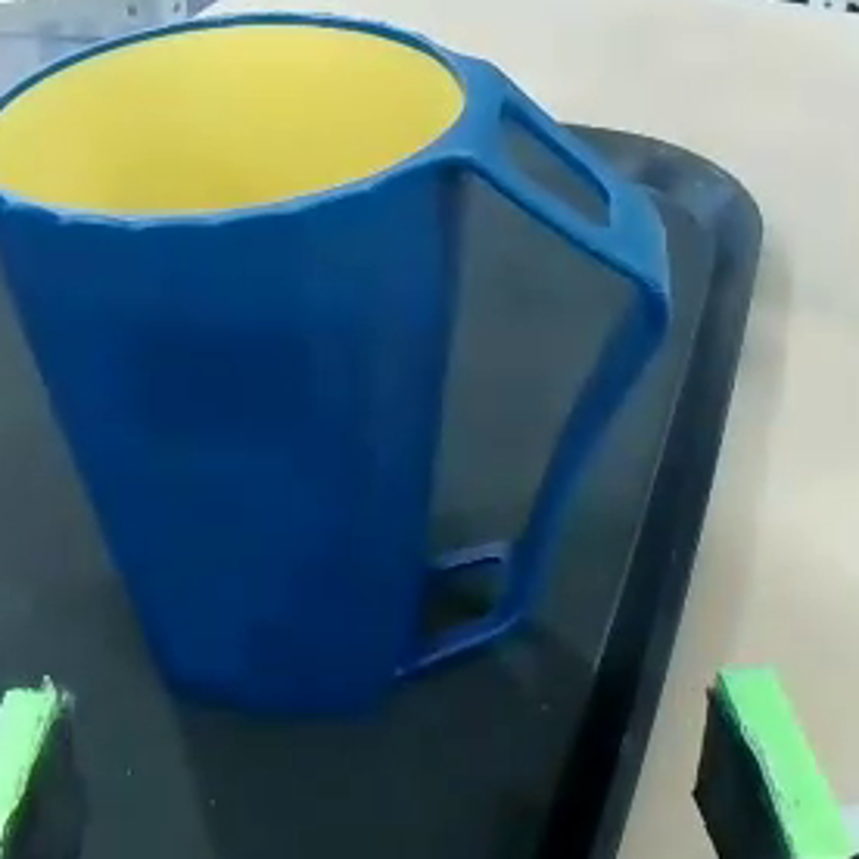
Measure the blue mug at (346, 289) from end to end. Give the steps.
Physical size ≈ 12.9 cm
Endpoints: (238, 20), (487, 642)
Size in pixels = √((487 − 238)² + (642 − 20)²) = 670 px
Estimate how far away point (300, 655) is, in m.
0.202
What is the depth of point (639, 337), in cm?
17.9
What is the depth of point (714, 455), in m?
0.258
